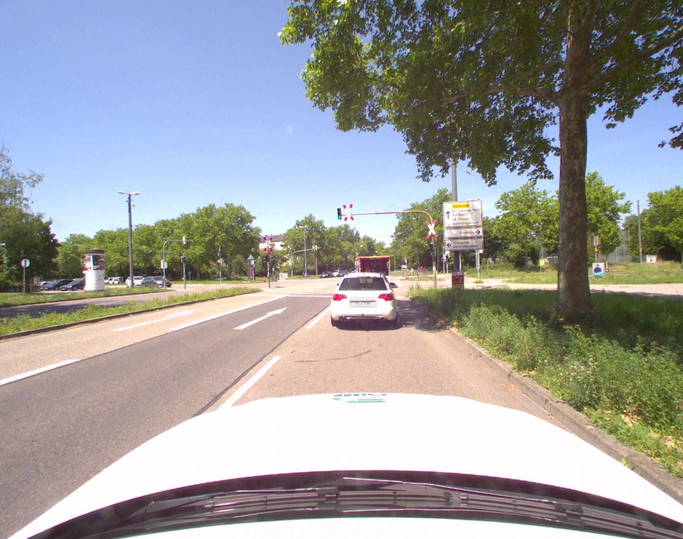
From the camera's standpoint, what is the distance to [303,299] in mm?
17681

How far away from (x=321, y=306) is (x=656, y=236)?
5874 centimetres

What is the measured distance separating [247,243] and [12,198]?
1594 inches

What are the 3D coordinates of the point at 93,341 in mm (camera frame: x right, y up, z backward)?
(-5605, -1601, -7899)

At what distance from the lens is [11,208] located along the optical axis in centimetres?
3072

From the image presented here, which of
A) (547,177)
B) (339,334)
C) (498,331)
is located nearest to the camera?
(498,331)

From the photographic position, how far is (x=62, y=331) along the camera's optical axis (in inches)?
371

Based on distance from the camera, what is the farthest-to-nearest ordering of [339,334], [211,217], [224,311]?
[211,217]
[224,311]
[339,334]

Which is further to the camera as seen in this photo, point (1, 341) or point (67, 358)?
point (1, 341)

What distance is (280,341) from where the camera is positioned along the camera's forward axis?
718 cm

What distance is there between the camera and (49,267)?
3705 centimetres

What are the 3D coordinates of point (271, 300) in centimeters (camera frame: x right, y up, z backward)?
(-348, -156, -1718)

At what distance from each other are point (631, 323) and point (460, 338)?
11.7ft

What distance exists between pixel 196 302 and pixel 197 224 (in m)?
64.4

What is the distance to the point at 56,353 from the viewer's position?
6776 millimetres

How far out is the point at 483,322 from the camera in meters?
5.90

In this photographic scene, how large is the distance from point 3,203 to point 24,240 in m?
3.54

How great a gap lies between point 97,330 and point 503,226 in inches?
2039

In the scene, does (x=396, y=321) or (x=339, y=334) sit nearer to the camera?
(x=339, y=334)

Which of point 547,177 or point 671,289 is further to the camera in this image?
point 671,289

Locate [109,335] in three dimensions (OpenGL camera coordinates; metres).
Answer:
(-5.70, -1.61, -8.57)

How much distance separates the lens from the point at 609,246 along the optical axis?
37189 millimetres

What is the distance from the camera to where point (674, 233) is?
118ft
